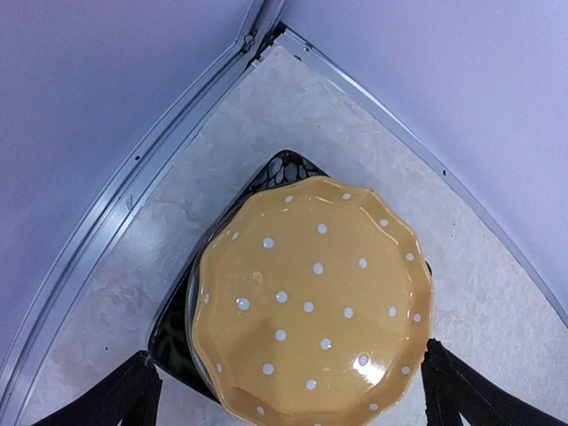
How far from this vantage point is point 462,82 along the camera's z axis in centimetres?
27.1

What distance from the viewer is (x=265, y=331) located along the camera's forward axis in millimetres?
201

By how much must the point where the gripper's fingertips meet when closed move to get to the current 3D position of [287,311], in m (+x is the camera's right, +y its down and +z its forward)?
(0.000, 0.017, 0.115)

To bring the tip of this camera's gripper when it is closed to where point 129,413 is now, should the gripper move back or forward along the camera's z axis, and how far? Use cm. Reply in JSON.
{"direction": "back", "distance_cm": 1.7}

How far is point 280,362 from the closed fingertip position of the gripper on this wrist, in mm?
118

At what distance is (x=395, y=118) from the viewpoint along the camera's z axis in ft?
1.185

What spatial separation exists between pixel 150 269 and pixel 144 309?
0.100ft

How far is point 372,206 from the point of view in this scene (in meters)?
0.246

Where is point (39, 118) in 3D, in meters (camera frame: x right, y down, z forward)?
(-0.120, -0.046, 0.115)

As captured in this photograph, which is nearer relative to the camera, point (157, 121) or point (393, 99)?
point (157, 121)

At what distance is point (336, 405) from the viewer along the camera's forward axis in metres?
0.207

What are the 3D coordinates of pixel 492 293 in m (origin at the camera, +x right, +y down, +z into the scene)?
(0.281, 0.108, 0.352)

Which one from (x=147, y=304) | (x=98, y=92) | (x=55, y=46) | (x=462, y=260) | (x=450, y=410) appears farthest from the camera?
(x=462, y=260)

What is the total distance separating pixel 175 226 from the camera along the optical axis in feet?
0.756

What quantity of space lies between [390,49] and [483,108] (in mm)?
120

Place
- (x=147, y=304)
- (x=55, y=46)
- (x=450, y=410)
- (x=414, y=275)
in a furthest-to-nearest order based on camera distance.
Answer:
(x=414, y=275)
(x=147, y=304)
(x=55, y=46)
(x=450, y=410)

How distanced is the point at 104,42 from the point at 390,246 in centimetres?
24.9

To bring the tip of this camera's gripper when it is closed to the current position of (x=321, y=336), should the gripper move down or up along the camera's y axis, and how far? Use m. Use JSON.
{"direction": "down", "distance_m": 0.039}

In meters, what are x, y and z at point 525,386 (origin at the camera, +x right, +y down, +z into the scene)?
(0.406, 0.292, 0.361)

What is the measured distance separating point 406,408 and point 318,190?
0.249 meters

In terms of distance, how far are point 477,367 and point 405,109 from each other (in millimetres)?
344

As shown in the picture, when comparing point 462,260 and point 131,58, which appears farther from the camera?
point 462,260

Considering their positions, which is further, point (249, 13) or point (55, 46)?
point (249, 13)

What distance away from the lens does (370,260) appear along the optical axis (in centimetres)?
24.4

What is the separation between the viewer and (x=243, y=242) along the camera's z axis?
0.208 metres

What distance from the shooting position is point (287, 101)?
0.954 ft

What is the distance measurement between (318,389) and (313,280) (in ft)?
0.269
